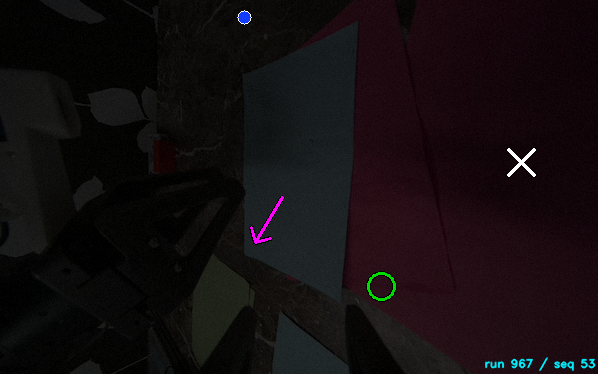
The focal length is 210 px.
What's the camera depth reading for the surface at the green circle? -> 164 mm
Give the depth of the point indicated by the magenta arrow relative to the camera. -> 260 mm
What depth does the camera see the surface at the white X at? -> 115 mm
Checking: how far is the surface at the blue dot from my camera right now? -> 260 mm
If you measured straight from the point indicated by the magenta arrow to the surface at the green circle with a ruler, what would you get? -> 153 mm
